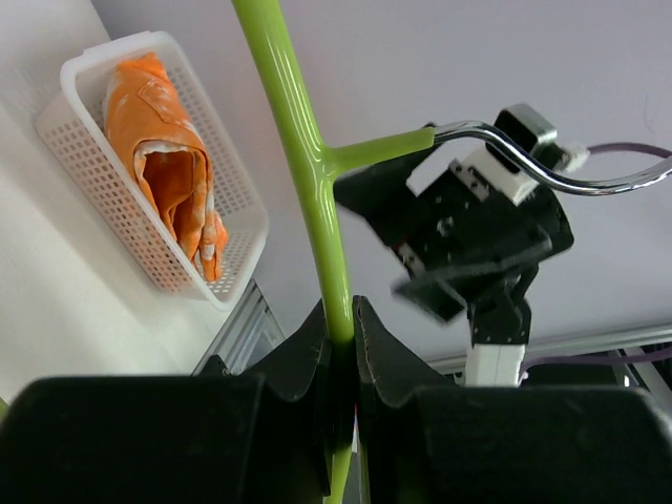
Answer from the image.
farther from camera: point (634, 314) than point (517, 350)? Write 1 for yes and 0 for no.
1
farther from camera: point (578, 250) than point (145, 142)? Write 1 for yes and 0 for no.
1
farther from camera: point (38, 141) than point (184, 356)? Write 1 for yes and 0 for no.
0
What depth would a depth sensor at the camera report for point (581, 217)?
Roughly 67.7cm from the viewpoint.
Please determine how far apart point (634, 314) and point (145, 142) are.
Close to 84.7cm.
